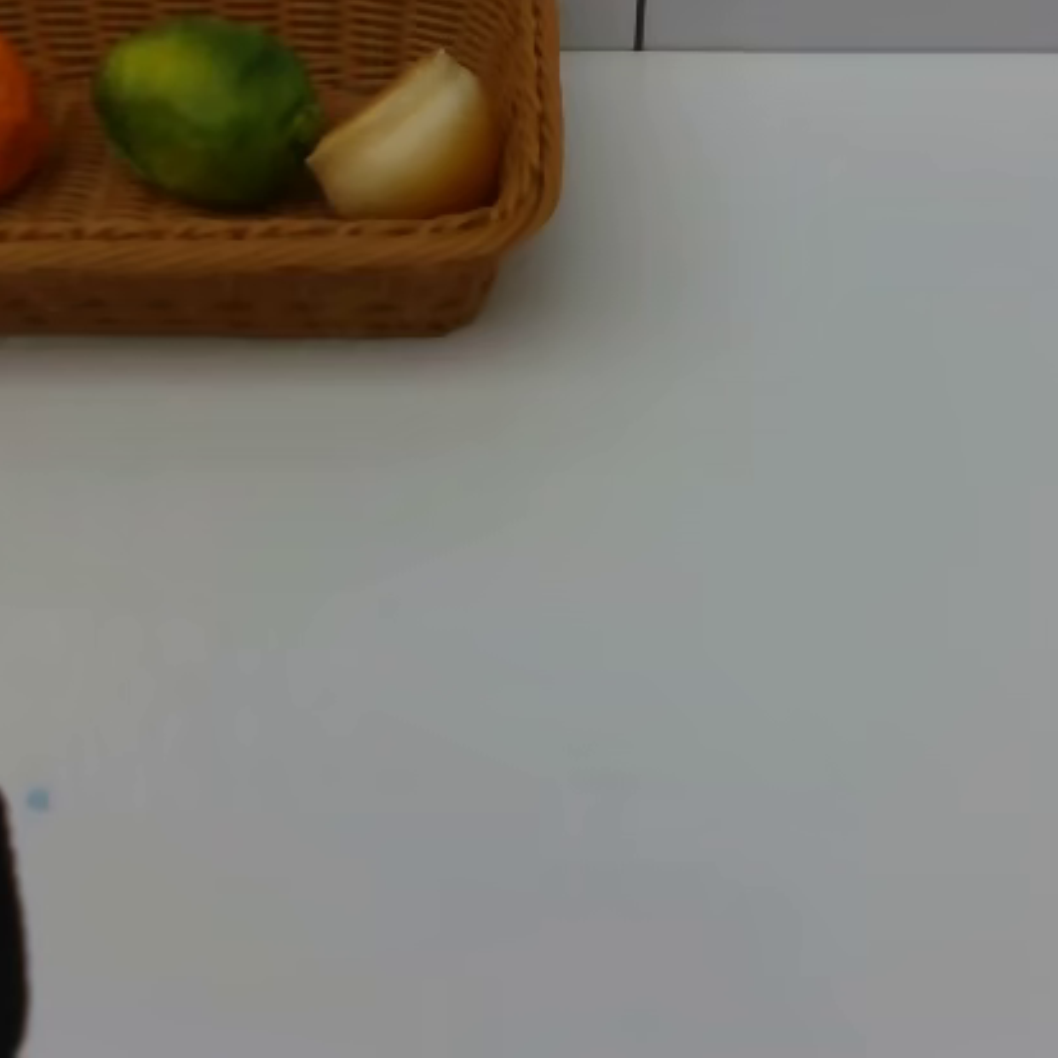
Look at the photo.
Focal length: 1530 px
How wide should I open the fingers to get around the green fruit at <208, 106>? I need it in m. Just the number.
0.075
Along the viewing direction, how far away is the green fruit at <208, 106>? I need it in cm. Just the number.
53.4
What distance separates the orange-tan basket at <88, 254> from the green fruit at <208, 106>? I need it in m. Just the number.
0.082
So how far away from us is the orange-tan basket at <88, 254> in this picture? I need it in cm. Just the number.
48.2
